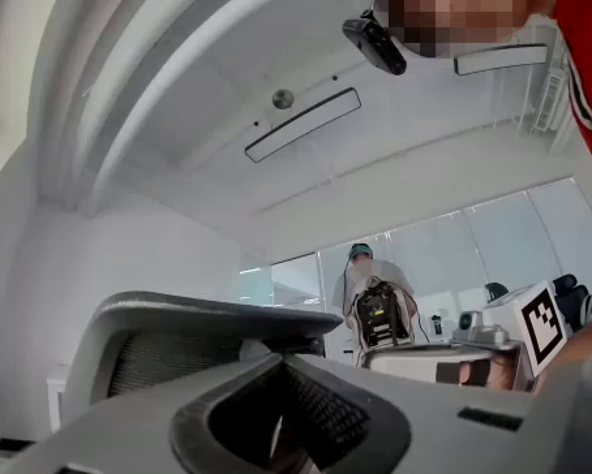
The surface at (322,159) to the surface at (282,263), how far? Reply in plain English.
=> Looks like 6.2 feet.
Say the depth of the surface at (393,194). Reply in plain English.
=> Approximately 9.5 feet.
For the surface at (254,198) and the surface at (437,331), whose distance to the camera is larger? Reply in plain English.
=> The surface at (254,198) is farther.
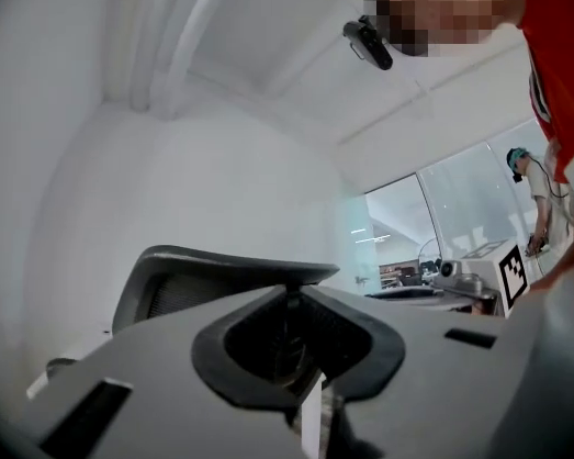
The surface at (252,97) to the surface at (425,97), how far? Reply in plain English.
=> Looks like 8.2 feet.
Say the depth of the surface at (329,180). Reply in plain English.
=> Approximately 7.0 feet.
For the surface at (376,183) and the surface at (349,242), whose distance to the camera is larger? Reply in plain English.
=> The surface at (376,183) is farther.
